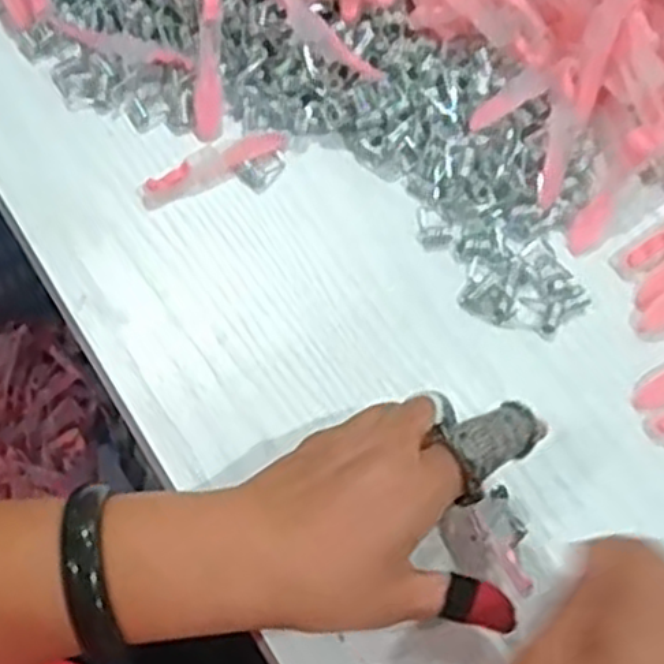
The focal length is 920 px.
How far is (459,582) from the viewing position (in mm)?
373

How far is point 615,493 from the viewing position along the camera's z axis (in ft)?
1.42

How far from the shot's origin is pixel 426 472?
355 mm

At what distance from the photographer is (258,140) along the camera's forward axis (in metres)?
0.50

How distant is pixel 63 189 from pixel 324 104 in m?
0.14

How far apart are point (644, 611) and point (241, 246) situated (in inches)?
9.90

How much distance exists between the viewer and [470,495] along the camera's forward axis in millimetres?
359

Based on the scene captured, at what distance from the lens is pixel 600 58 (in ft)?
1.72

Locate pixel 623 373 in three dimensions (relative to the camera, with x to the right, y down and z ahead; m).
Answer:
(0.130, 0.023, 0.462)

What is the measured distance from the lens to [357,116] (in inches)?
19.86

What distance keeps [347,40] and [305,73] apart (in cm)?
2.6

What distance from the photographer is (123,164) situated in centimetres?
49.0

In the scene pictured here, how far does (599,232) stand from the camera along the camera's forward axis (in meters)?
0.50

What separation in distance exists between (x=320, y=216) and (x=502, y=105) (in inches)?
3.92

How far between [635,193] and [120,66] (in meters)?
0.27

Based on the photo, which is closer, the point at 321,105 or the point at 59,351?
the point at 321,105

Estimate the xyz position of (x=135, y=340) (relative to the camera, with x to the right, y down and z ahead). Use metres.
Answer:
(-0.094, 0.004, 0.437)

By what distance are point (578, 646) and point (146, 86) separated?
1.168ft

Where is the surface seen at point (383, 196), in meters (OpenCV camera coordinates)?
(0.022, -0.066, 0.502)
